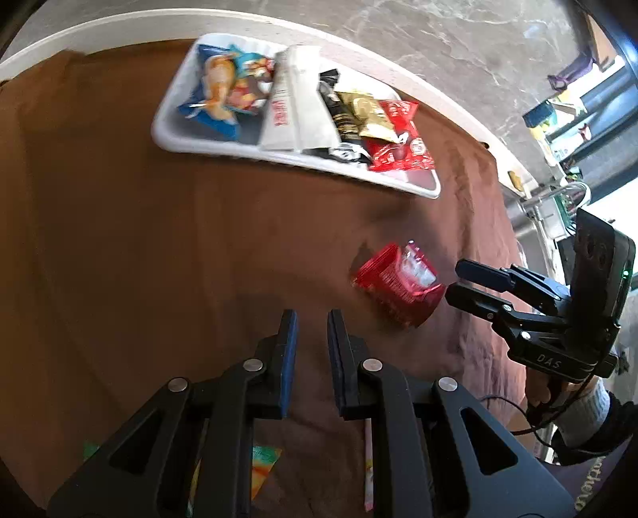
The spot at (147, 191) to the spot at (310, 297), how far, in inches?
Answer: approx 5.3in
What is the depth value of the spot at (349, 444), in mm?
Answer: That's 143mm.
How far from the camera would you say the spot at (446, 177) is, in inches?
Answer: Roughly 12.4in from the viewpoint.
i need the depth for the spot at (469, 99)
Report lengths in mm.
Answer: It's 336mm away.
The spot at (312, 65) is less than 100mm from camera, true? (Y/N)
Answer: N.
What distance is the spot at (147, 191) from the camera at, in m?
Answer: It's 0.135m away.
